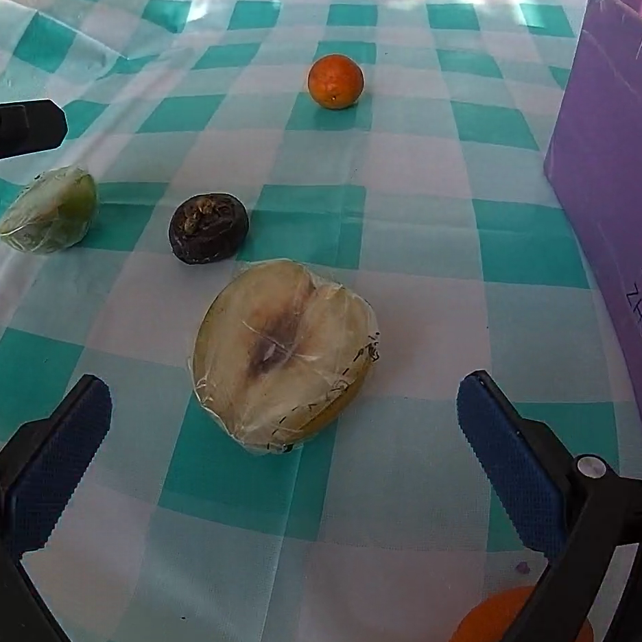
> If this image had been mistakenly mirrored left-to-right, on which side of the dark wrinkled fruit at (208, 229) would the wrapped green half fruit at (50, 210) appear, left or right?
right
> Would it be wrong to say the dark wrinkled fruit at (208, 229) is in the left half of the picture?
no
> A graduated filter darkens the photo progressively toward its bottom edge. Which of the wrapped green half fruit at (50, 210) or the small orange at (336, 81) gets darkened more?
the wrapped green half fruit
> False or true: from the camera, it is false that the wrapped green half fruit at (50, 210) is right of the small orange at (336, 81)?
true
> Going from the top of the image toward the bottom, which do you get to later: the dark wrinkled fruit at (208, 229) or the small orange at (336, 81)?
the dark wrinkled fruit
